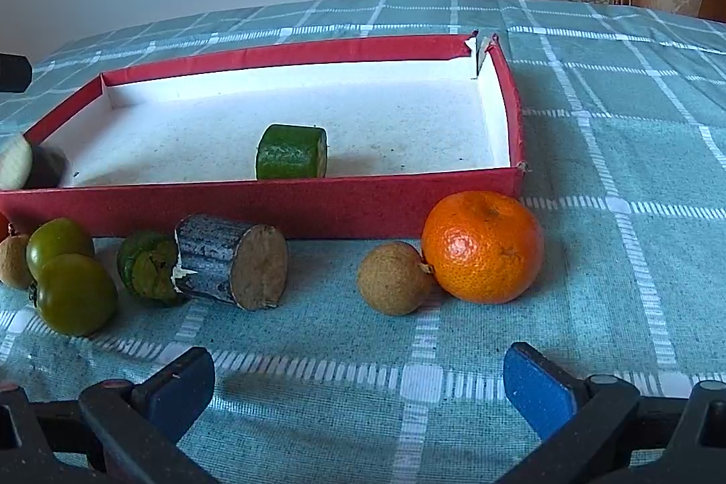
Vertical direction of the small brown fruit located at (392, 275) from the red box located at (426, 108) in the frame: down
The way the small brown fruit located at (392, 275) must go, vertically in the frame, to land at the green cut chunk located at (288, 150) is up.
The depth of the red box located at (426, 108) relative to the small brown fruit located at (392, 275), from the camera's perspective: farther.
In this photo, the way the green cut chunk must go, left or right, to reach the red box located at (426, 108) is right.
